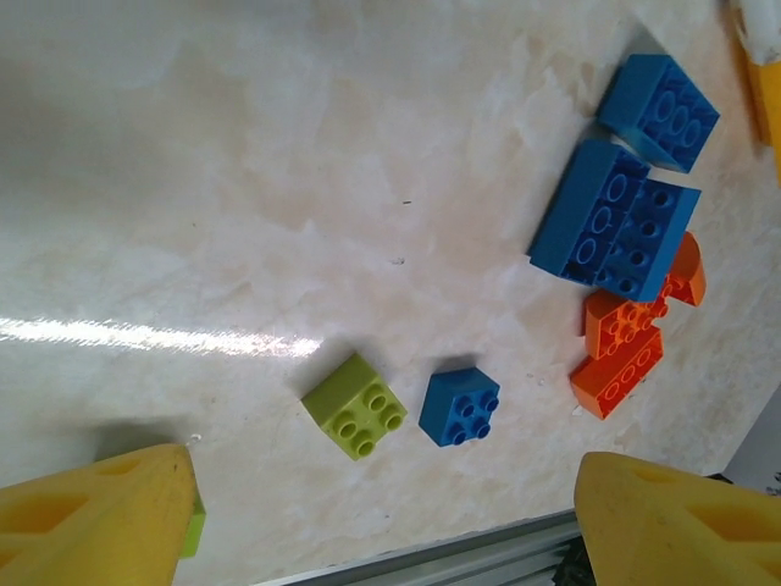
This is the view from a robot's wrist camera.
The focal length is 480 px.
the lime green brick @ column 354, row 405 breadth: 30 millimeters
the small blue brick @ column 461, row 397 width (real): 37 millimeters
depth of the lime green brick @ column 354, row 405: 194 millimeters
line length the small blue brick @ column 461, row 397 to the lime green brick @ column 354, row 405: 63 millimeters
